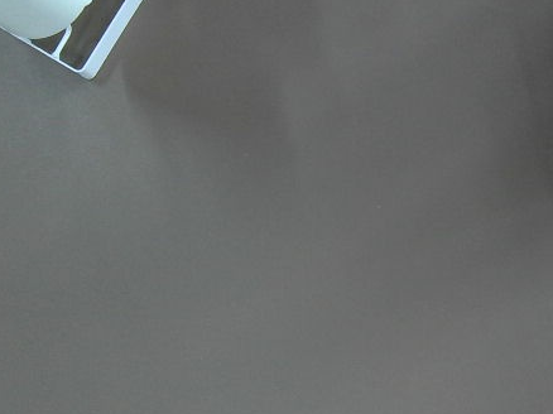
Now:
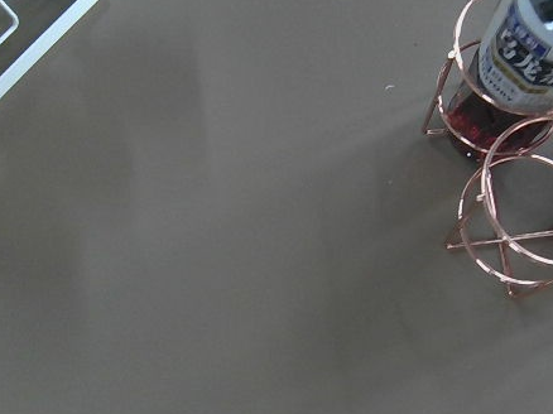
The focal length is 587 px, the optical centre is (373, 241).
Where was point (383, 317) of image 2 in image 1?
out of view
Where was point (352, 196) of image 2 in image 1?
[550, 11]
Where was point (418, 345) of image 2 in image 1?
out of view
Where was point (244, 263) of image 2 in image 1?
[442, 90]
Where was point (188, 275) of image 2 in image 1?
[388, 107]
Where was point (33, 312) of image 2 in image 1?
[245, 152]
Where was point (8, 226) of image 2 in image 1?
[208, 71]
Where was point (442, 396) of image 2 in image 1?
out of view
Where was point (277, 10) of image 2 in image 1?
out of view
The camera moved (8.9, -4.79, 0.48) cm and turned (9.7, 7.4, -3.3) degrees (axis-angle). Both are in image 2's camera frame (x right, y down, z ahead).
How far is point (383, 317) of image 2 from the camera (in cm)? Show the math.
Match in image 1: out of view, so can't triangulate
Depth by eye ≈ 41.2 cm
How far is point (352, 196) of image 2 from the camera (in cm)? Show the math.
Match in image 1: (550, 11)
Lens distortion: small
Without the rotation = (550, 11) rotated by (-9.7, -7.4, 3.3) degrees = (473, 132)
Shift in x = 473 - 352 = 121 px
Pixels from centre = 473 - 373 = 100 px
Depth = (focal length * move right - pixels from centre * move ahead) / shift = (587 * 8.9 - 100 * 0.48) / 121 = (5224.3 - 48) / 121 = 5176.3 / 121 = 42.8 cm
